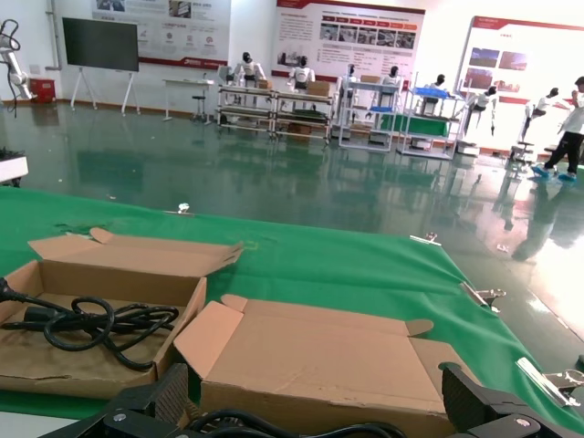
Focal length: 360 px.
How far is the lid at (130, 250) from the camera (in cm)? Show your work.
Actual size ≈ 31.2 cm
Edge pixels: (35, 240), (234, 262)
Size in the image = √((234 - 35)² + (262 - 240)²) = 200 px
Depth = focal length × actual size / size in the image = 360 × 31.2 / 200 = 56.2 cm
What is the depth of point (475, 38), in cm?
555.6
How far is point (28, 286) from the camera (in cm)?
47.3
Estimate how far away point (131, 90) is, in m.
6.088
